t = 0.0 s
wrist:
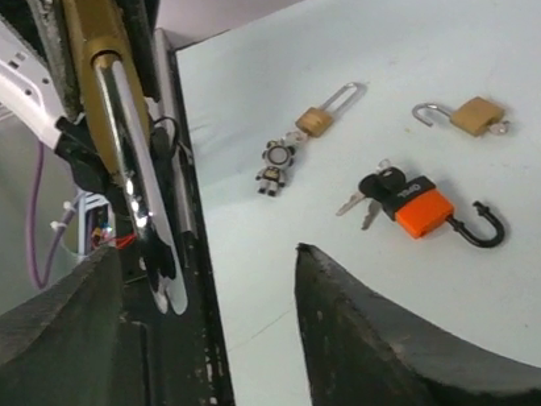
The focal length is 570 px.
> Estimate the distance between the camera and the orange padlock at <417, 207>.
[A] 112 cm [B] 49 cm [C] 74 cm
[B]
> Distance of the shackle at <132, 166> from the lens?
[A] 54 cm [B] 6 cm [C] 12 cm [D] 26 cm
[C]
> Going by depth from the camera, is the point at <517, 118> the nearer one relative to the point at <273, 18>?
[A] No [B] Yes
[B]
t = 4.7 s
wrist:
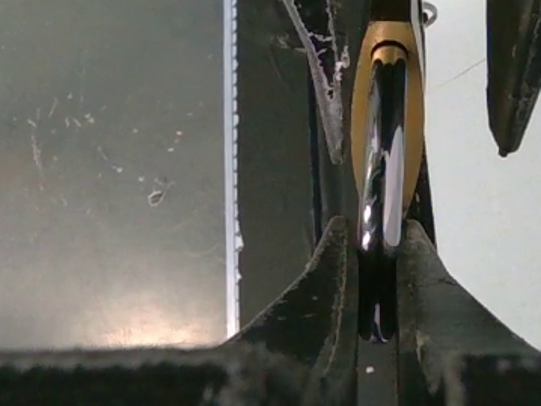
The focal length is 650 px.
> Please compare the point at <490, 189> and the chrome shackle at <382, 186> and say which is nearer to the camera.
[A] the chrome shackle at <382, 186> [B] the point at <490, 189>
[A]
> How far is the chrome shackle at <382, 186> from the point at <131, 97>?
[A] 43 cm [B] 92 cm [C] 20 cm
[A]
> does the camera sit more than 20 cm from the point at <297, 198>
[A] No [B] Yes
[B]
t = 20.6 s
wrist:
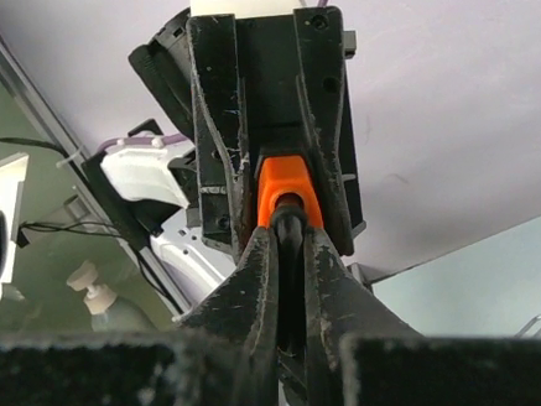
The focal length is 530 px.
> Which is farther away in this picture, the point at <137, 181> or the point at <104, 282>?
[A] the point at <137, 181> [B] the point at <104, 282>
[B]
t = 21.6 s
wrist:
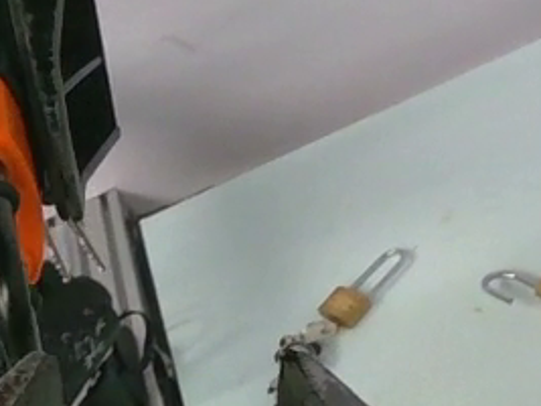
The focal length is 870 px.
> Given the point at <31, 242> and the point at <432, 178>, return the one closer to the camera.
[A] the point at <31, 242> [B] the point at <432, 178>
[A]
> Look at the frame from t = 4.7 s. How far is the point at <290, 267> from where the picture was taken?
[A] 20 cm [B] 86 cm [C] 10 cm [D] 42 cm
[D]
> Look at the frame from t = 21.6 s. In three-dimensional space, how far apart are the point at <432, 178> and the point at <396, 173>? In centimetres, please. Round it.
3 cm
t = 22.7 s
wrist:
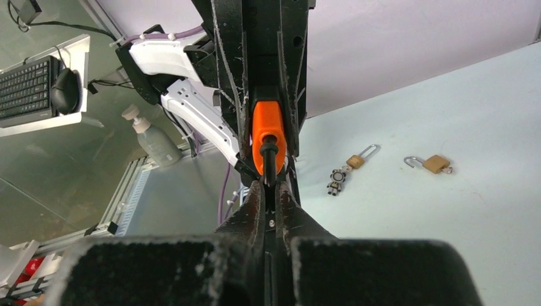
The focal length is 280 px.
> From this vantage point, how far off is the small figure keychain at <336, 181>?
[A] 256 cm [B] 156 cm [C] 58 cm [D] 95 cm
[C]
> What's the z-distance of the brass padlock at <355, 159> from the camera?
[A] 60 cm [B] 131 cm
[A]
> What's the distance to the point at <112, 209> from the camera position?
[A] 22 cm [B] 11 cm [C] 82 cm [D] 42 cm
[C]
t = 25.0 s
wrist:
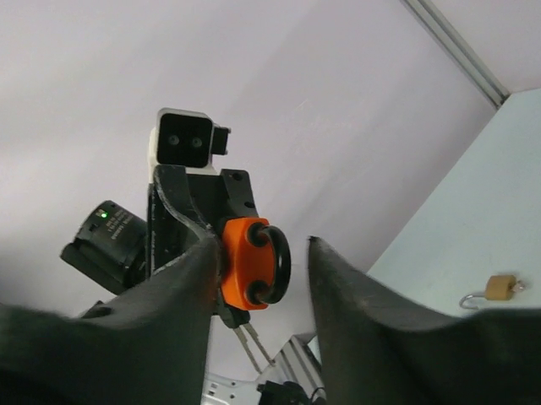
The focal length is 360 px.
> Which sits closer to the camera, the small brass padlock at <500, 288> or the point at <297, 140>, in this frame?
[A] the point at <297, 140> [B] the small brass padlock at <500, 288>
[B]
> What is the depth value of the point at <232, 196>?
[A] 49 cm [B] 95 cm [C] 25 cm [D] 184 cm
[C]
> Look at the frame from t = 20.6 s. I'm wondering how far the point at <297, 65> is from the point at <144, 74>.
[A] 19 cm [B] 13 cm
[B]
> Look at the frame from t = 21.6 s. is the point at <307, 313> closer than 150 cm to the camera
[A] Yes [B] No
[A]
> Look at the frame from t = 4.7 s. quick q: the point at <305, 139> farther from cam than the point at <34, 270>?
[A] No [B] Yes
[A]
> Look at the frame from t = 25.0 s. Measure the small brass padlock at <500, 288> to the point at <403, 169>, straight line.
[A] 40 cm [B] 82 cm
[A]
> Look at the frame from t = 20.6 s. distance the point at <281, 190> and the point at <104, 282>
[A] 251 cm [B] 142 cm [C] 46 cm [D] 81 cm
[D]
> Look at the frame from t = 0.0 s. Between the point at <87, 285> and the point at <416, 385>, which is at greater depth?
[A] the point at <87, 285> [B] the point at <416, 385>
[A]
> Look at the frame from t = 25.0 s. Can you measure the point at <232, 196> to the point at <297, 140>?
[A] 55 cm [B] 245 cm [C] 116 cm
[A]
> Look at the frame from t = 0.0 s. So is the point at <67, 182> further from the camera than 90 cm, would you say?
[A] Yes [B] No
[B]
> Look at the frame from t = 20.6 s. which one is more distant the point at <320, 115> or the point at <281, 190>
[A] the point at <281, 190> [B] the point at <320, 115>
[B]
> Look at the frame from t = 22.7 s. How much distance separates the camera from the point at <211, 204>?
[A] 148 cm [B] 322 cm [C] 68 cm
[C]
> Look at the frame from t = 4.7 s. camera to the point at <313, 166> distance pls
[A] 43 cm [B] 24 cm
[A]
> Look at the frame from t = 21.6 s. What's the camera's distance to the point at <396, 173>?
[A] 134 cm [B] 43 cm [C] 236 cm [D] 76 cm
[D]
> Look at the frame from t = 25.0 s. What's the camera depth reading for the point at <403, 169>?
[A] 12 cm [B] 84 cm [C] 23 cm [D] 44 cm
[B]
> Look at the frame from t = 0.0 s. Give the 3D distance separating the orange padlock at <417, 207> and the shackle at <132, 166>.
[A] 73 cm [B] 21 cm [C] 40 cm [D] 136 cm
[C]
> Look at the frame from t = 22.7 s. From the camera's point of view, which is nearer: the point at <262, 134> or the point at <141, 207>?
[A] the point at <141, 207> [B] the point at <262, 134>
[B]
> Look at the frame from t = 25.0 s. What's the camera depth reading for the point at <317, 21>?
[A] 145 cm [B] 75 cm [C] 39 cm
[B]
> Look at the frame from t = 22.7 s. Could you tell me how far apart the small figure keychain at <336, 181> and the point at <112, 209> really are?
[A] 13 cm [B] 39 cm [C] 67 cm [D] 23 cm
[C]
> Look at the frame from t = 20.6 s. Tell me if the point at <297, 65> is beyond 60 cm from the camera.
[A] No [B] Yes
[A]
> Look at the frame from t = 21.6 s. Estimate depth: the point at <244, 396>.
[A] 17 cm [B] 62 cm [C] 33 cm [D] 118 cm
[B]
